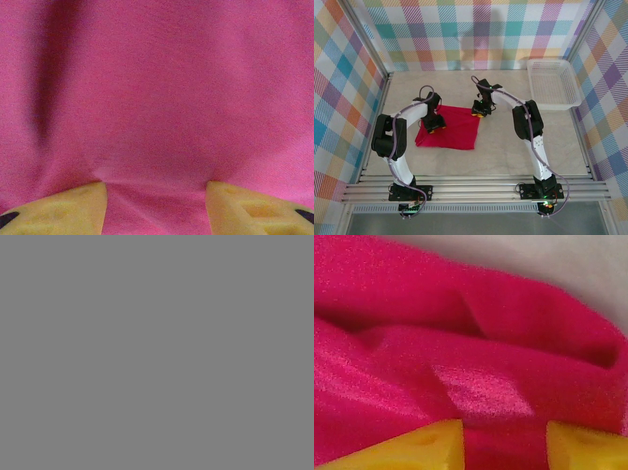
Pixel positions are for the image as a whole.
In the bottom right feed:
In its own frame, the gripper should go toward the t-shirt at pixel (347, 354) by 4.2 cm to the left and 1.7 cm up.
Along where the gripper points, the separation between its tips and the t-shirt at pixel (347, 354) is 1.1 cm.
